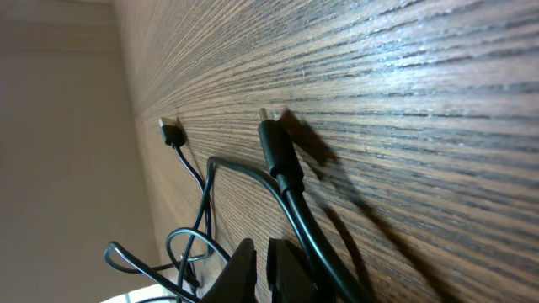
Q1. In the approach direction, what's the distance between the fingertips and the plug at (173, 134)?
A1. Approx. 11.4 centimeters

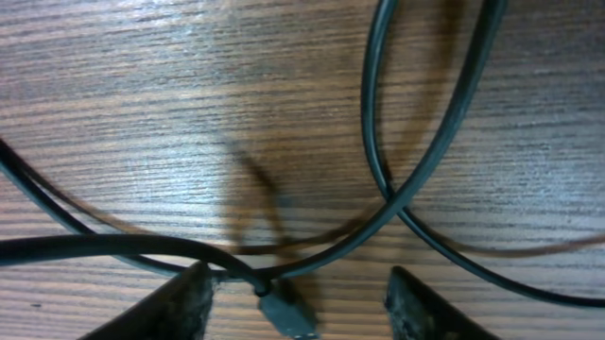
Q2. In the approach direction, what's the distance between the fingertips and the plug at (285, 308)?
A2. Approx. 0.7 centimeters

